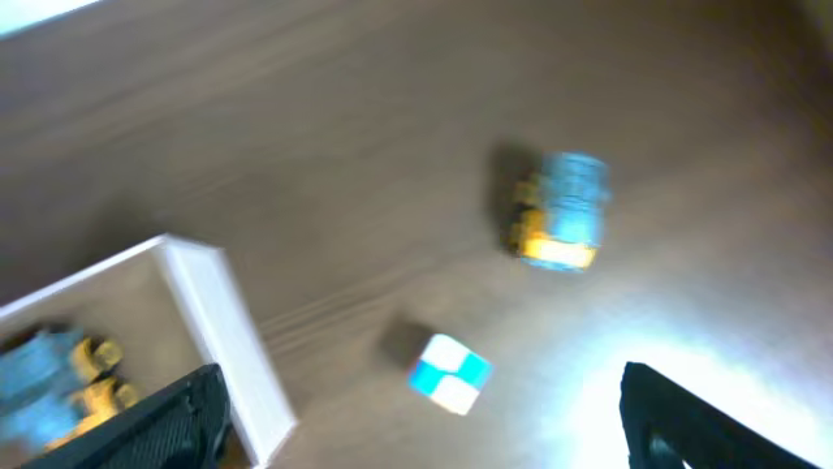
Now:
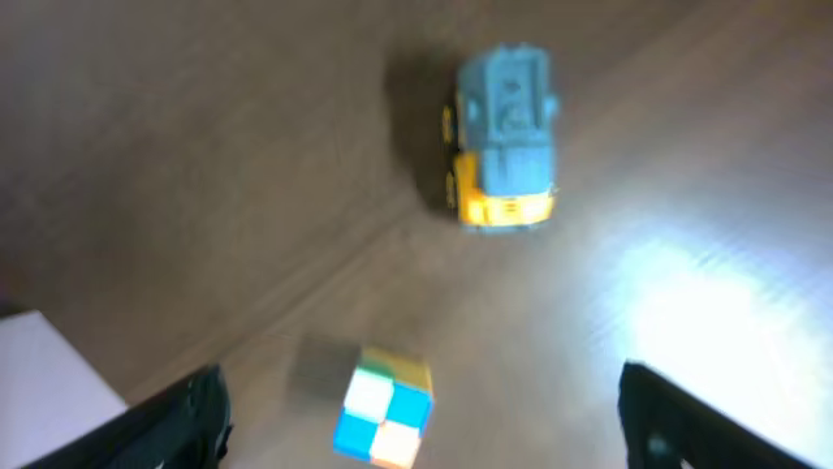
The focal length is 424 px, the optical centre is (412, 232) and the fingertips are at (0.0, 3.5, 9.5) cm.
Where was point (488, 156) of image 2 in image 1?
[554, 212]
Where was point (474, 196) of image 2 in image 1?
[538, 237]
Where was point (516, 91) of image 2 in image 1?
[579, 179]
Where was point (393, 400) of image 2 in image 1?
[464, 363]
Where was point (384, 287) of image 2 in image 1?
[458, 291]
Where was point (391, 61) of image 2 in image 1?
[494, 149]
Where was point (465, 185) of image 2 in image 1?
[527, 229]
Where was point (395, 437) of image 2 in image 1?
[457, 390]
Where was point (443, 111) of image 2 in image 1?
[517, 183]
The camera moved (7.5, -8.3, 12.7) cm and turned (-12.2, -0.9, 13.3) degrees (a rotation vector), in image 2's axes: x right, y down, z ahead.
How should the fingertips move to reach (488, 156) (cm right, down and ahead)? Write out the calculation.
Same point in image 1: (554, 212)
Lens distortion: small
With the camera's turn undone = (554, 212) rotated by (12.2, 0.9, -13.3) degrees = (548, 84)
Parallax in y = 84 − 156 = -72 px
Pixels from centre = 84 − 232 = -148 px
Depth = (focal length × move down − pixels from centre × move ahead) ÷ parallax = (424 × (-8.3) − (-148) × 12.7) ÷ (-72) = (-3519.2 − (-1879.6)) ÷ (-72) = -1639.6 ÷ (-72) = 22.8 cm
Right of the camera = (x − centre x) × depth ÷ focal length = (488 − 412) × 22.8 ÷ 424 = 4.1 cm
Down from the camera = (y − centre y) × depth ÷ focal length = (156 − 232) × 22.8 ÷ 424 = -4.1 cm
Offset = (right, down, depth) − fingertips = (4.1, -4.1, 22.8) − (0.0, 3.5, 9.5) = (4.1, -7.6, 13.3) cm
Between the fingers? no
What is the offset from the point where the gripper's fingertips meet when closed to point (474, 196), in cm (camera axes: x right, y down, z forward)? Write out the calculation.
Same point in image 1: (538, 237)
Lens distortion: small
With the camera's turn undone = (538, 237) rotated by (12.2, 0.9, -13.3) degrees = (536, 115)
Parallax in y = 115 − 196 = -81 px
Pixels from centre = 115 − 232 = -117 px
Depth = (focal length × move down − pixels from centre × move ahead) ÷ parallax = (424 × (-8.3) − (-117) × 12.7) ÷ (-81) = (-3519.2 − (-1485.9)) ÷ (-81) = -2033.3 ÷ (-81) = 25.1 cm
Right of the camera = (x − centre x) × depth ÷ focal length = (474 − 412) × 25.1 ÷ 424 = 3.7 cm
Down from the camera = (y − centre y) × depth ÷ focal length = (196 − 232) × 25.1 ÷ 424 = -2.1 cm
Offset = (right, down, depth) − fingertips = (3.7, -2.1, 25.1) − (0.0, 3.5, 9.5) = (3.7, -5.6, 15.6) cm
Between the fingers? no
